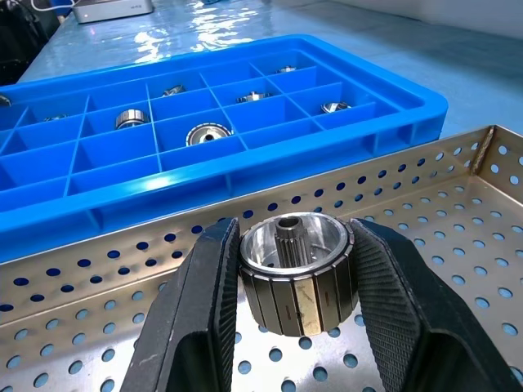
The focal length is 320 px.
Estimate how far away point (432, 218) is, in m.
0.203
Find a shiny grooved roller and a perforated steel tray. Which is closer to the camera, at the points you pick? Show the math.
Shiny grooved roller: pixel (297, 273), depth ≈ 7.7 cm
Perforated steel tray: pixel (458, 244), depth ≈ 18.5 cm
Compare the depths: 7.7 < 18.5
Answer: shiny grooved roller
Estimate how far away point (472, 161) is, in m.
0.230
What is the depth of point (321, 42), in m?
0.327
